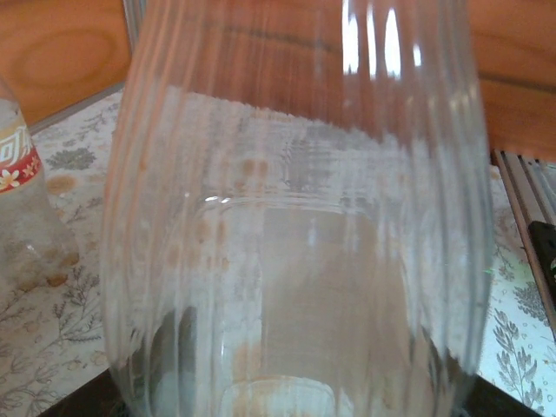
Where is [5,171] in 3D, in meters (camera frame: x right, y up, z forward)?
(-0.187, 0.025, 0.229)

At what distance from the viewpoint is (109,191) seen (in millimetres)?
400

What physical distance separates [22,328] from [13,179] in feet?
0.439

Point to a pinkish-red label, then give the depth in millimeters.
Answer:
[13,169], 233 millimeters

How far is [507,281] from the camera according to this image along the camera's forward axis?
383mm

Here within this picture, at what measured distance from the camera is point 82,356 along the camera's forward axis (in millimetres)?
271

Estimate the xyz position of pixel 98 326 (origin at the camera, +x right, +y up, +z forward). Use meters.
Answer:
(-0.156, -0.103, 0.292)

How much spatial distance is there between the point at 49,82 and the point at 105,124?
0.420ft

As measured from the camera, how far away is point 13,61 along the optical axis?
499 millimetres

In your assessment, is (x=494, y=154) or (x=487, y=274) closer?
(x=487, y=274)

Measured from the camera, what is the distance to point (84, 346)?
27.7 cm

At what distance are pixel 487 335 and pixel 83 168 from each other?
20.23 inches

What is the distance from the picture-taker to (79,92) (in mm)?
623

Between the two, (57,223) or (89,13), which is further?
(89,13)

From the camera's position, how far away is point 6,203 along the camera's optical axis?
0.243m

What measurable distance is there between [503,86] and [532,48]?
62mm

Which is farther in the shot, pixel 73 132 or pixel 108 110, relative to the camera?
pixel 108 110

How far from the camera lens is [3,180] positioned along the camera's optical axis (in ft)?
0.758

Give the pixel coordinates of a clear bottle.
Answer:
(295, 226)
